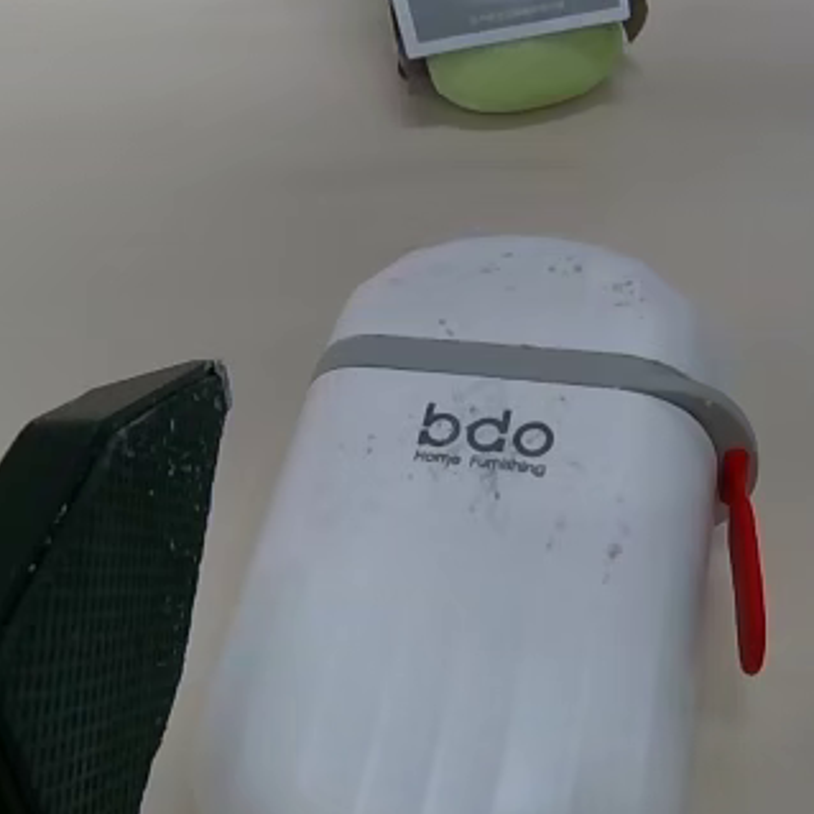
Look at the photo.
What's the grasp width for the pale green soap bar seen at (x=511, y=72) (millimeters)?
17 mm.
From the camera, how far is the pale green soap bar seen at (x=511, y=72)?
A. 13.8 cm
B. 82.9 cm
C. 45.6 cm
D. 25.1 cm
D. 25.1 cm
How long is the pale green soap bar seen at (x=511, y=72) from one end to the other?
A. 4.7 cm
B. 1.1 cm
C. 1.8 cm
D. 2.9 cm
A. 4.7 cm
